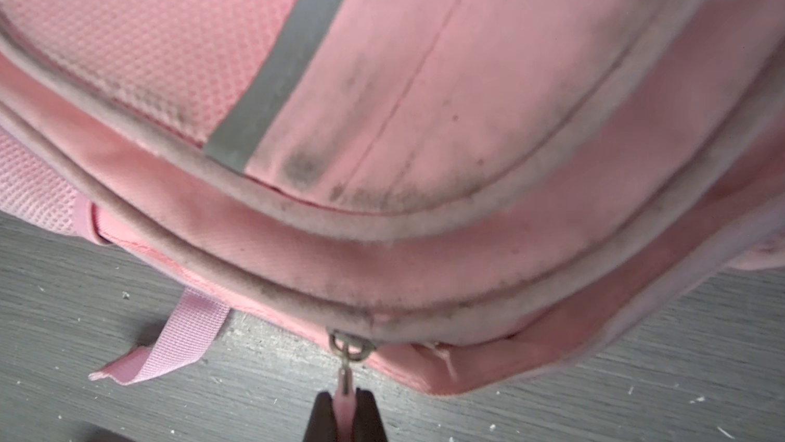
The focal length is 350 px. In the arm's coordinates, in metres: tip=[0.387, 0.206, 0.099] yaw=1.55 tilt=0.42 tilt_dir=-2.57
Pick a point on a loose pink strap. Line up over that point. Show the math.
Loose pink strap: at (169, 348)
Where the gripper would land: (383, 295)
Gap right in the image ≈ -0.110 m
Gap up in the image ≈ -0.030 m
Image right, in the arm's axes = (cos(yaw), sin(yaw)) = (cos(1.55), sin(1.55)) = (0.021, 1.000)
Image up, in the arm's axes = (-sin(yaw), cos(yaw)) = (-1.000, 0.021)
Move = gap right × image right + gap up × image up = -0.110 × (0.021, 1.000) + (-0.030) × (-1.000, 0.021) = (0.028, -0.111) m
Goal = tip + move = (0.387, 0.206) + (0.028, -0.111) = (0.415, 0.095) m
Distance to move = √(0.028² + (-0.111)²) = 0.114 m
Lined up before moving (within 0.02 m)? 0.114 ≥ 0.02, so no
